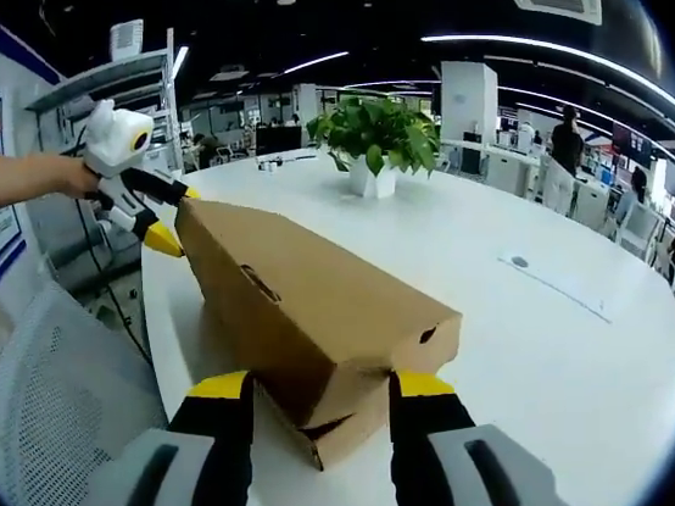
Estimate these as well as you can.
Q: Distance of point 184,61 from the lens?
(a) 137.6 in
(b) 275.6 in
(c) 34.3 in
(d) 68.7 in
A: a
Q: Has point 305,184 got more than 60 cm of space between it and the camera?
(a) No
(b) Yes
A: b
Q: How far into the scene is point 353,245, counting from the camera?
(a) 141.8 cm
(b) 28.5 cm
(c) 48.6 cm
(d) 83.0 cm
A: c
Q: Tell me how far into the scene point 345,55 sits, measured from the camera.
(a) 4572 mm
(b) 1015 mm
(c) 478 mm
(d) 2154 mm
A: a
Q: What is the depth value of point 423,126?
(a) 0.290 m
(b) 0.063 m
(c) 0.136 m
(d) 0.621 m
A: d
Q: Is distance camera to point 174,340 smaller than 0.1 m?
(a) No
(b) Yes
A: a
